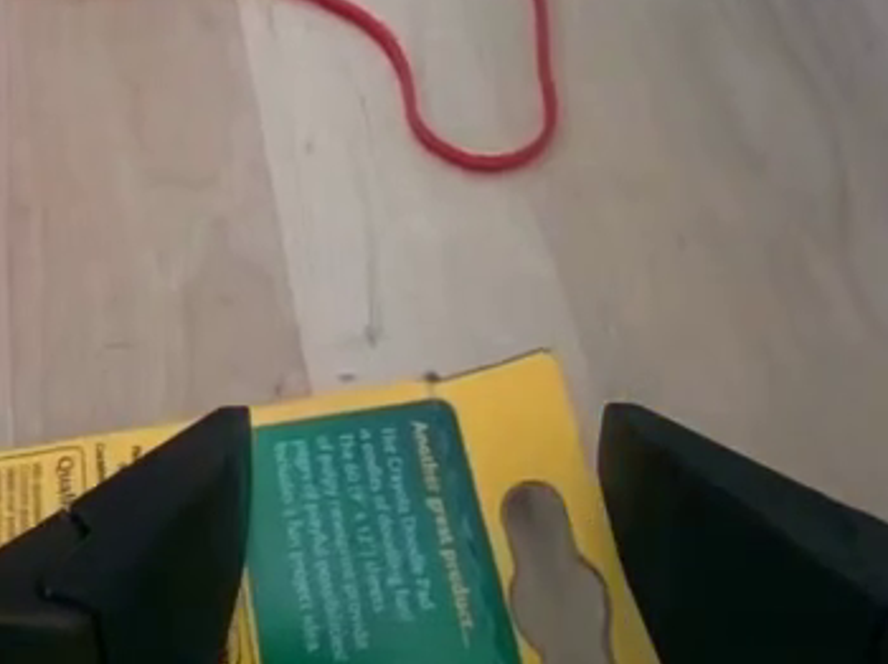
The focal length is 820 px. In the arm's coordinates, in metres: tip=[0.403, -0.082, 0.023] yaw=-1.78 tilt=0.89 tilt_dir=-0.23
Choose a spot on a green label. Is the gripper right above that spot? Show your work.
Green label: pixel (366, 536)
Going straight down, the gripper lands at: (413, 465)
Gap right in the image ≈ -0.007 m
Gap up in the image ≈ -0.011 m
Image right, in the arm's axes = (cos(yaw), sin(yaw)) = (cos(-1.78), sin(-1.78)) = (-0.208, -0.978)
Image up, in the arm's axes = (-sin(yaw), cos(yaw)) = (0.978, -0.208)
Move = gap right × image right + gap up × image up = -0.007 × (-0.208, -0.978) + (-0.011) × (0.978, -0.208) = (-0.009, 0.009) m
Target = tip + move = (0.403, -0.082) + (-0.009, 0.009) = (0.394, -0.073) m
Length of the move = √((-0.009)² + 0.009²) = 0.013 m
Lined up (within 0.02 m)? 0.013 < 0.02, so yes
